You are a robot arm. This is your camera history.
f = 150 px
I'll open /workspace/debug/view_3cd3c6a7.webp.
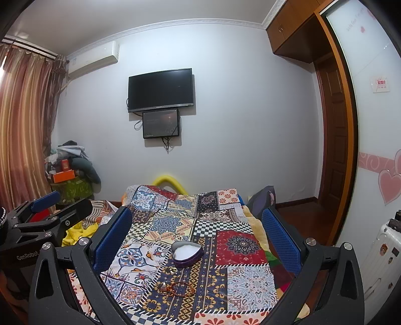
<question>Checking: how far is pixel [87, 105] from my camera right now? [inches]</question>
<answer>61.9 inches.</answer>
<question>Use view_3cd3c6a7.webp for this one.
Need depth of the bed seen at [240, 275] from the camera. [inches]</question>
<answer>12.3 inches.</answer>
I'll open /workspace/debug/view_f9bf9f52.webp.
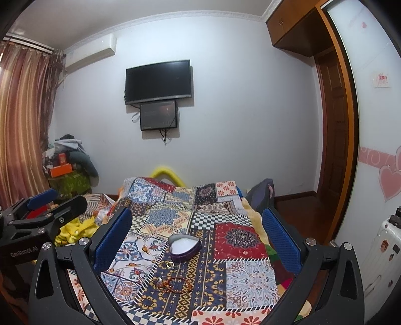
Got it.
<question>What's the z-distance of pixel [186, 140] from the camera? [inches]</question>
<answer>64.4 inches.</answer>
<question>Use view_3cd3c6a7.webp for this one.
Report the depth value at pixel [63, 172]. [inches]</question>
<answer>48.5 inches.</answer>
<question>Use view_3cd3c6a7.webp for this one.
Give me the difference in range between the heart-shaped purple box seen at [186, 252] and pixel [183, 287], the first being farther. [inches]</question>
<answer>4.8 inches.</answer>
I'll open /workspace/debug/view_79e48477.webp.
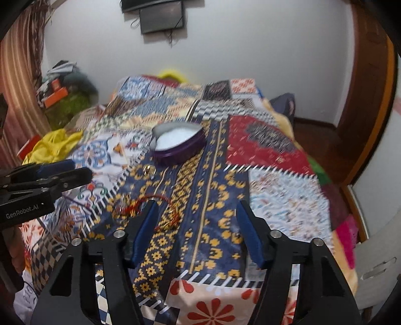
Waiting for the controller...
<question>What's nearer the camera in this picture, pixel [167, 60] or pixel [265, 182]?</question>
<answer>Pixel [265, 182].</answer>
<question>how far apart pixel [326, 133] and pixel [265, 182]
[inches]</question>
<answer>78.0 inches.</answer>
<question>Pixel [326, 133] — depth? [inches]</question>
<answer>54.3 inches.</answer>
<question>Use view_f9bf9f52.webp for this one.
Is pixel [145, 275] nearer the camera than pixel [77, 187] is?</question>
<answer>Yes.</answer>
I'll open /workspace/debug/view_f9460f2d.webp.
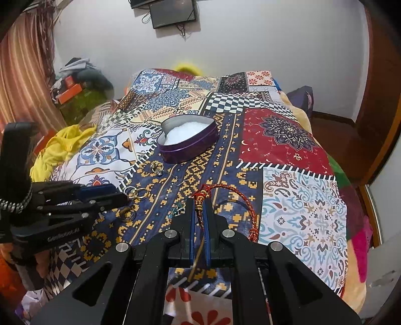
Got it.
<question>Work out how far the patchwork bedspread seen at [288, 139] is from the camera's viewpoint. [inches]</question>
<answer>8.7 inches.</answer>
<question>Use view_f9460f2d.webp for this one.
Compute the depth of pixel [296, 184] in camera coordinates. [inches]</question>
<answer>6.2 inches.</answer>
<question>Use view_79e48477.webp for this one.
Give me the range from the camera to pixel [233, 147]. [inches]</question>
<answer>10.3 inches.</answer>
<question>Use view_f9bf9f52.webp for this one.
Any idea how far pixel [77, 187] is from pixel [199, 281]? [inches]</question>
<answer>70.3 inches.</answer>
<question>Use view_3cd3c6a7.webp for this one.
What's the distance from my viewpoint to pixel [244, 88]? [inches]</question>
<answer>60.4 inches.</answer>
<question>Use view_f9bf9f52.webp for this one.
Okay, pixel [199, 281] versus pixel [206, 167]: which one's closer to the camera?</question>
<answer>Pixel [199, 281].</answer>
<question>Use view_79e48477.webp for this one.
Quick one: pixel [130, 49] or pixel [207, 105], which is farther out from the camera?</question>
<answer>Pixel [130, 49].</answer>
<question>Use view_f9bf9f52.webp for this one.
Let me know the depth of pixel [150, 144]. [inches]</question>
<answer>64.8 inches.</answer>
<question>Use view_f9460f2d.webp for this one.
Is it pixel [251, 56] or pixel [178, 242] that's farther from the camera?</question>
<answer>Pixel [251, 56].</answer>
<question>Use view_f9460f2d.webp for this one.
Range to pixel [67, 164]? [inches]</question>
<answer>8.6 inches.</answer>
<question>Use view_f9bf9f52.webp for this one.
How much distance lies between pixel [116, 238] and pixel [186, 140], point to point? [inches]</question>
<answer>62.3 inches.</answer>
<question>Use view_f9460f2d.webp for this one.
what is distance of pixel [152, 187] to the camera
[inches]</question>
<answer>8.0 inches.</answer>
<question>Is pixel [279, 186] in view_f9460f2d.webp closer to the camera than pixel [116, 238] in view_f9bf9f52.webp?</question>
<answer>No.</answer>
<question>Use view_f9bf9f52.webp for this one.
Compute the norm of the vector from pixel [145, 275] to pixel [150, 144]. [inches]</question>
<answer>58.4 inches.</answer>
